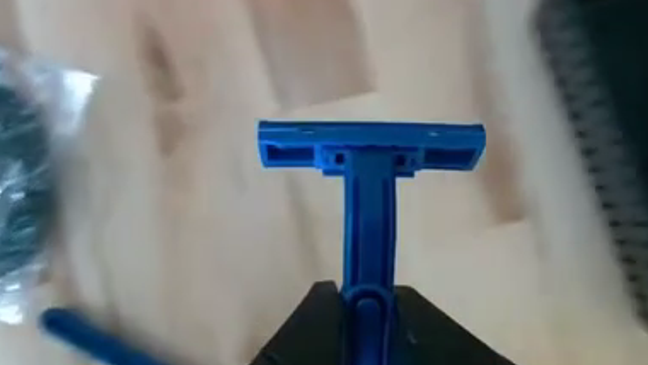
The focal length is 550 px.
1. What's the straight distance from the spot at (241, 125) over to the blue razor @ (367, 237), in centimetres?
I'd say 14.0 cm.
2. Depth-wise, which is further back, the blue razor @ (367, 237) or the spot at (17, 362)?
It's the spot at (17, 362).
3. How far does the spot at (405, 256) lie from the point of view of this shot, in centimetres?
It's about 21.9 cm away.
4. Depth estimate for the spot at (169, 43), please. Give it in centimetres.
Maybe 23.0 cm.
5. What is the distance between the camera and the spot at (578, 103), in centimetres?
Depth: 21.0 cm.
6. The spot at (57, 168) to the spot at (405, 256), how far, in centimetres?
14.4 cm or so.
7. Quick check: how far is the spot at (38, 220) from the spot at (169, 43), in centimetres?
Around 8.9 cm, point to point.
